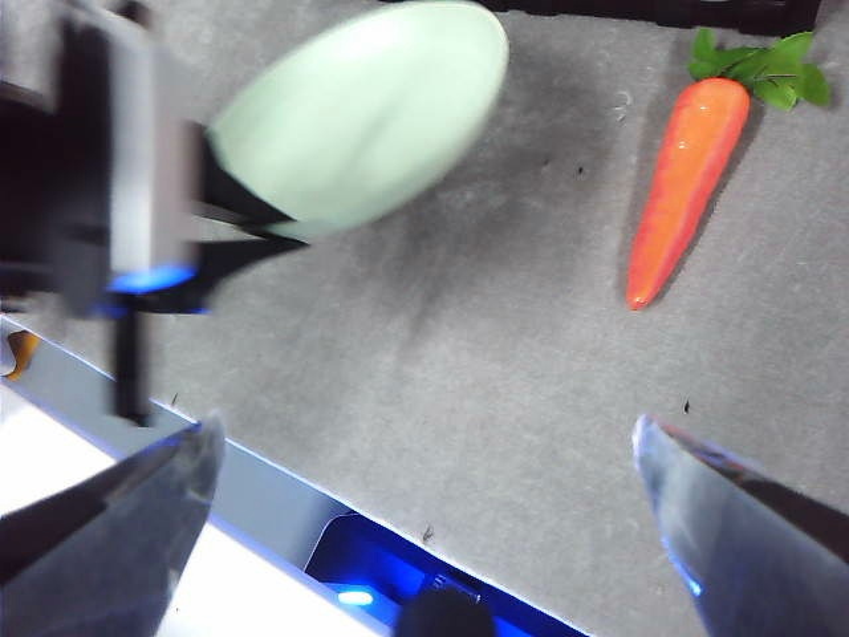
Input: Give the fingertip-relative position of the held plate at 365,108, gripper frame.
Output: 4.2 cm left, 5.9 cm up and 27.6 cm forward
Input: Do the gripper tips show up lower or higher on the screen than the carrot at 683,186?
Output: lower
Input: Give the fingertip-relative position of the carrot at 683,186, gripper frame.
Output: 14.0 cm right, 1.9 cm up and 22.4 cm forward
